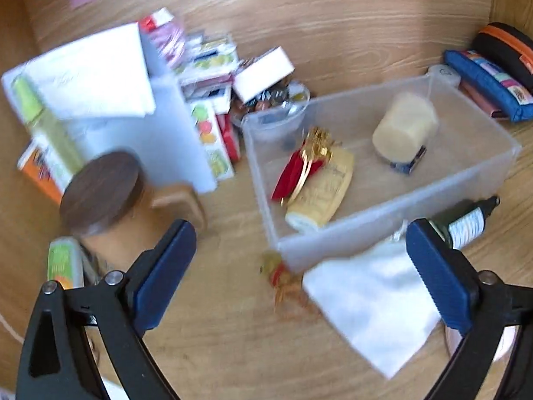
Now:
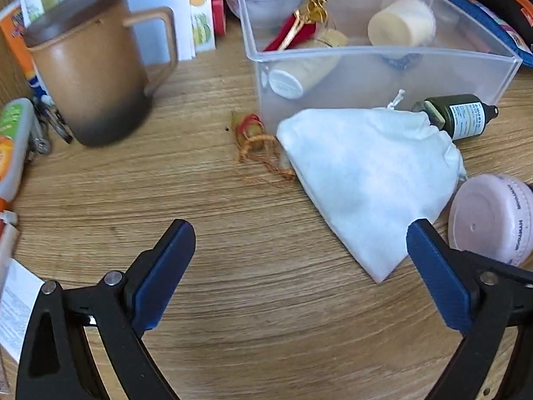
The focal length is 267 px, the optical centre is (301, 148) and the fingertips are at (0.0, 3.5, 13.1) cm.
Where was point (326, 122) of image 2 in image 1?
[341, 275]
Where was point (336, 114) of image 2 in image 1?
[349, 266]
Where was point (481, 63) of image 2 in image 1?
[479, 167]
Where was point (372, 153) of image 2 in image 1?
[379, 296]
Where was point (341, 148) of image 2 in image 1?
[354, 296]
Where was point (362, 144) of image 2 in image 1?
[371, 290]
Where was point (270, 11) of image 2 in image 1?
[278, 133]
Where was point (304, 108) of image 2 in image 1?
[323, 258]
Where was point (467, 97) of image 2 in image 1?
[466, 204]
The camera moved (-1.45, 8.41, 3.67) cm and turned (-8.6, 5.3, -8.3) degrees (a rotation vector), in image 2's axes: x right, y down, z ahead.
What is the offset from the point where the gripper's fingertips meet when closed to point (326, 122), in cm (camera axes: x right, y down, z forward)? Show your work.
In image 1: (341, 275)
Lens distortion: too large to triangulate
Depth by eye ≈ 15.6 cm
Right of the camera = (x - centre x) × depth / focal length = (326 - 301) × 15.6 / 267 = 1.5 cm
Down from the camera = (y - centre y) × depth / focal length = (122 - 148) × 15.6 / 267 = -1.5 cm
From the fingertips = (right, down, depth) - fingertips = (1.5, -1.5, 15.6) - (0.0, 3.5, 13.1) = (1.5, -5.0, 2.5) cm
Between the fingers? no
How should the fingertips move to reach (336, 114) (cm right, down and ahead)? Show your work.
In image 1: (349, 266)
Lens distortion: too large to triangulate
Depth by eye ≈ 15.8 cm
Right of the camera = (x - centre x) × depth / focal length = (336 - 301) × 15.8 / 267 = 2.1 cm
Down from the camera = (y - centre y) × depth / focal length = (114 - 148) × 15.8 / 267 = -2.0 cm
From the fingertips = (right, down, depth) - fingertips = (2.1, -2.0, 15.8) - (0.0, 3.5, 13.1) = (2.1, -5.5, 2.7) cm
Between the fingers? no
